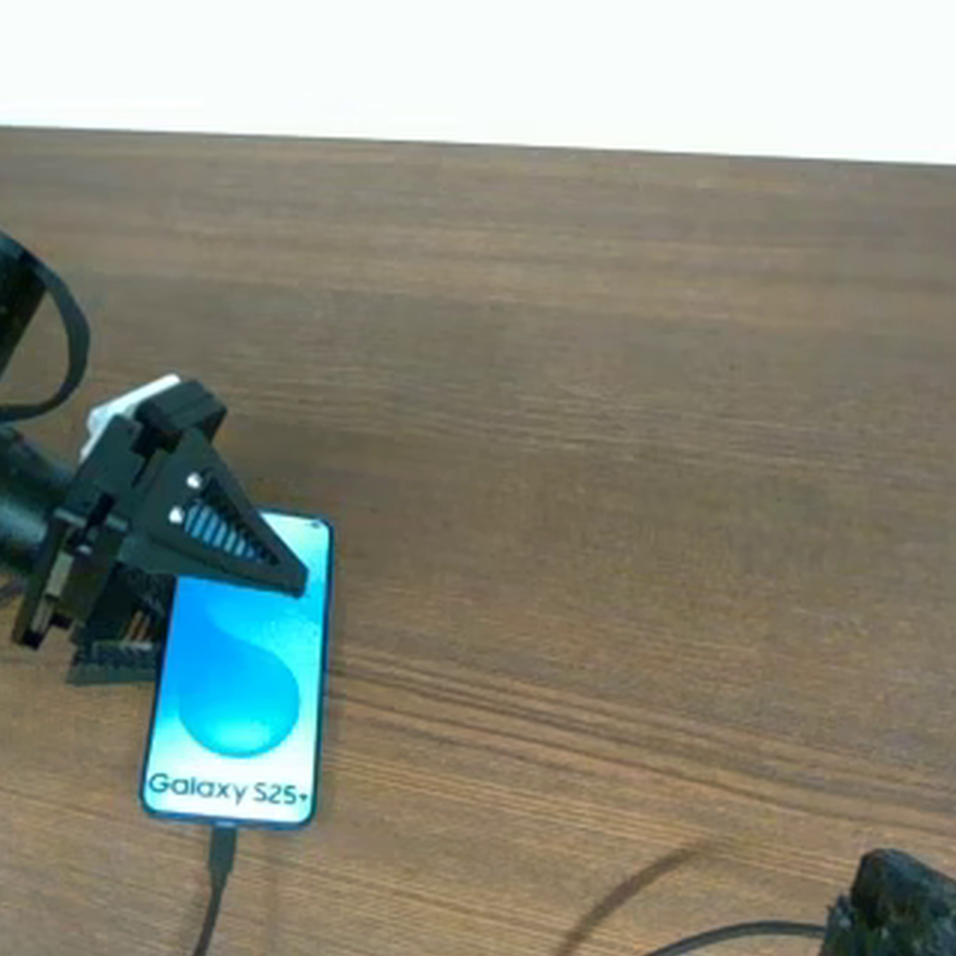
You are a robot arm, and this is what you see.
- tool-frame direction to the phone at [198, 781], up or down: down
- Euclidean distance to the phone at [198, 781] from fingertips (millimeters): 335
